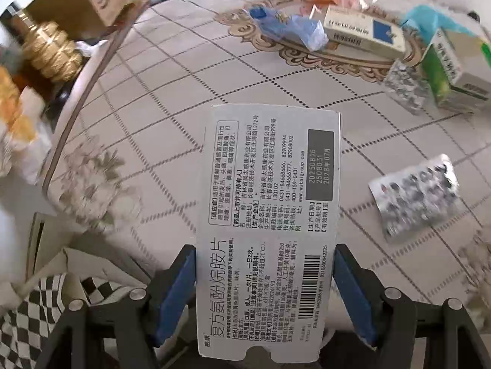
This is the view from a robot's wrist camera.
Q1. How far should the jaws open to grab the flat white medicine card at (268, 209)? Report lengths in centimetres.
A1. about 6.7 cm

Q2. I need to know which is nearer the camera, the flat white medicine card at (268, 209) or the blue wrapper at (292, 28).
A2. the flat white medicine card

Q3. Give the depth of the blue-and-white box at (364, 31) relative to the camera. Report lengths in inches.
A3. about 10.4 in

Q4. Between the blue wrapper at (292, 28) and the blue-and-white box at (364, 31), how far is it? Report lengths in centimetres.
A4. about 11.4 cm

